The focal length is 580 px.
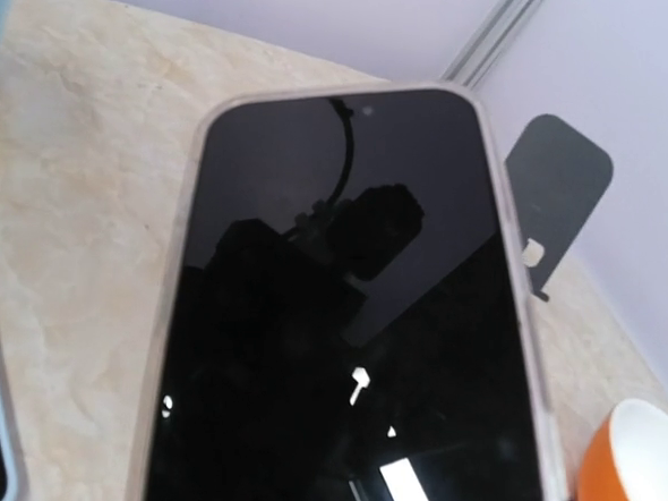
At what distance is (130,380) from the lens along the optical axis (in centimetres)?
22.9

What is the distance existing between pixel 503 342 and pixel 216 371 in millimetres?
55

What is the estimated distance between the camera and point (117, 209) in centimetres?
28.8

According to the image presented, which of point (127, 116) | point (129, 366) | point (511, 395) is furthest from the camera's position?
point (127, 116)

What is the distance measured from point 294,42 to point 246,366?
550 millimetres

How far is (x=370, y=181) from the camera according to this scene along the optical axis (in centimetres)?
13.1

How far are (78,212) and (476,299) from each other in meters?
0.226

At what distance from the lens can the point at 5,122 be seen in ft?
0.933

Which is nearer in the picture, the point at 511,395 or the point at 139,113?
the point at 511,395

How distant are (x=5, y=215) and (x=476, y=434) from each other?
9.37 inches

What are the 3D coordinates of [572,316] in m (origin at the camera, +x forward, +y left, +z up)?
(0.481, -0.208, -0.058)

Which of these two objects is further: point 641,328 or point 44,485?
point 641,328

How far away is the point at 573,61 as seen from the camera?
2.039 feet

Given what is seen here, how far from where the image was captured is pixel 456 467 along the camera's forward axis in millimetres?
93

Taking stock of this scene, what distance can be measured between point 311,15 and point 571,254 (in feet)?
1.207

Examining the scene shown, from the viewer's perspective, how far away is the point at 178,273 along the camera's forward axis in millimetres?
123

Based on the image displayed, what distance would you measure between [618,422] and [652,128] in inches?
14.14

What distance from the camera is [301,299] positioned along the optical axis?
0.382 feet

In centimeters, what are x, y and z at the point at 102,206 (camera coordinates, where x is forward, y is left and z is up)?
(28.4, 11.9, 2.2)

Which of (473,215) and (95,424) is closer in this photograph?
(473,215)

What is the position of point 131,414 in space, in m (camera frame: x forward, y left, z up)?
(0.219, 0.081, -0.065)

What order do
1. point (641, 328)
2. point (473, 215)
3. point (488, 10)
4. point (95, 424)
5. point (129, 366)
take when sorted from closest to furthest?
point (473, 215), point (95, 424), point (129, 366), point (641, 328), point (488, 10)

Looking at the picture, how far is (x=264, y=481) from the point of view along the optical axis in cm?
9.6
